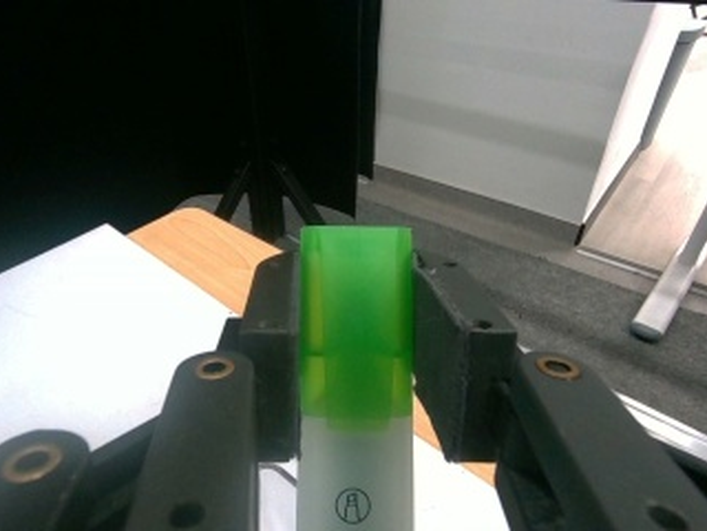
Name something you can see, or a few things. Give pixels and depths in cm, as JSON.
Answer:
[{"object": "translucent green cap", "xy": [354, 355], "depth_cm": 9.0}]

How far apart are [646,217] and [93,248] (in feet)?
5.890

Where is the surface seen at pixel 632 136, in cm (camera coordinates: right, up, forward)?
(100.0, 46.5, 181.1)

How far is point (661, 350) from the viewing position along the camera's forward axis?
4.087ft

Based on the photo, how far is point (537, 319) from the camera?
4.363ft

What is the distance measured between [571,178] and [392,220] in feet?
1.880

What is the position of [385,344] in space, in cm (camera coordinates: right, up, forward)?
(0.6, -1.5, 9.1)

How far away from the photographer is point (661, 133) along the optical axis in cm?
230.2

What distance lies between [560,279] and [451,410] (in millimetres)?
1507

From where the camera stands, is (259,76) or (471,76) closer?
(259,76)

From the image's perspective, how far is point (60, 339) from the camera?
338mm

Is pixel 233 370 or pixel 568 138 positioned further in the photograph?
pixel 568 138

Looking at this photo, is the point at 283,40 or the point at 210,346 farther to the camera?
the point at 283,40

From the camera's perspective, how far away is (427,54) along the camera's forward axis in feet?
5.225

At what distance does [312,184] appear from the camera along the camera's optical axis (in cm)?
155.5

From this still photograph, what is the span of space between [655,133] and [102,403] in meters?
2.489

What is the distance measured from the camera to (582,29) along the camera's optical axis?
4.317 feet

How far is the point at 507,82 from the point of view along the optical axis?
149.0cm
